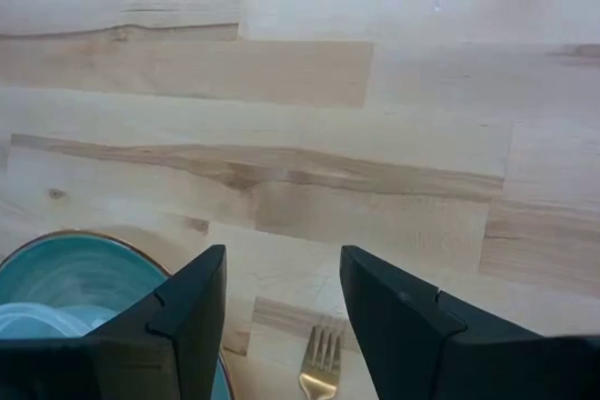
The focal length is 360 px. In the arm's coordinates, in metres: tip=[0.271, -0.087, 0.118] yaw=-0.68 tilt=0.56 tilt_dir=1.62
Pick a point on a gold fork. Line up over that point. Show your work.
Gold fork: pixel (322, 355)
Spot straight below the gripper: (353, 239)
Offset right in the image ≈ -0.019 m
Offset up in the image ≈ -0.075 m
Image right, in the arm's axes = (cos(yaw), sin(yaw)) = (cos(-0.68), sin(-0.68)) = (0.778, -0.629)
Image up, in the arm's axes = (-sin(yaw), cos(yaw)) = (0.629, 0.778)
Move = offset right × image right + offset up × image up = -0.019 × (0.778, -0.629) + (-0.075) × (0.629, 0.778) = (-0.062, -0.046) m
Target = tip + move = (0.271, -0.087) + (-0.062, -0.046) = (0.209, -0.133) m
Distance to move = √((-0.062)² + (-0.046)²) = 0.077 m
Lined up to begin with (within 0.02 m)? 0.077 ≥ 0.02, so no
